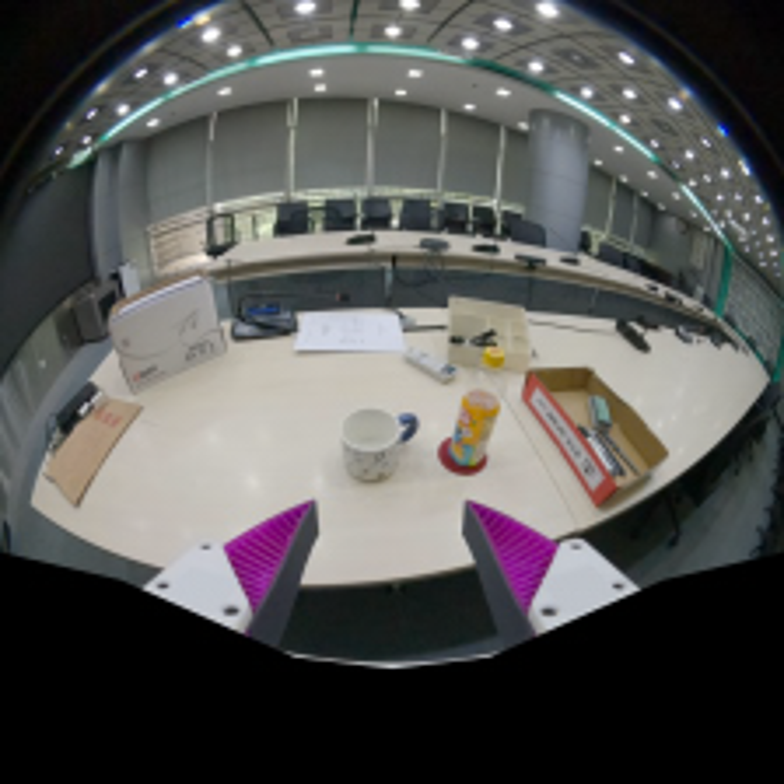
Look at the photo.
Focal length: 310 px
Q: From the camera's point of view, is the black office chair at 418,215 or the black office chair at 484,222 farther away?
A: the black office chair at 484,222
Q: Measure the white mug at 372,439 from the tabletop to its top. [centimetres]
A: approximately 8.0 cm
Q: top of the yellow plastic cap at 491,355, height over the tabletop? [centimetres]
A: approximately 21.5 cm
